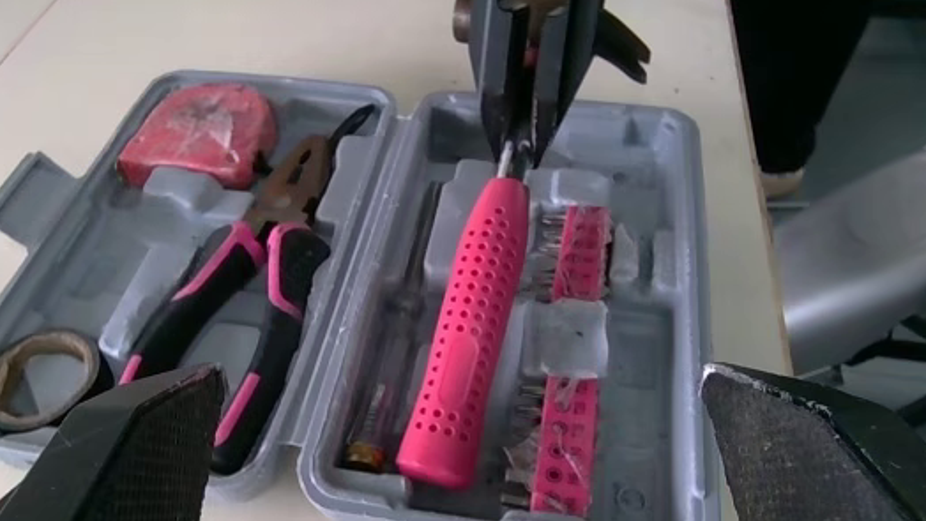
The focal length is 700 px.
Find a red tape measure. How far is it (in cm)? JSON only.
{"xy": [197, 129], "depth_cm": 30.2}
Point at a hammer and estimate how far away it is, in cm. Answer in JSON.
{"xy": [469, 325], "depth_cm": 21.8}
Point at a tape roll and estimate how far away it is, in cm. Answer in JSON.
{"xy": [39, 377], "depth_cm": 24.6}
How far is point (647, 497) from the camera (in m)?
0.213
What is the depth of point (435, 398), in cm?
20.7
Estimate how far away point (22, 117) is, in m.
0.353
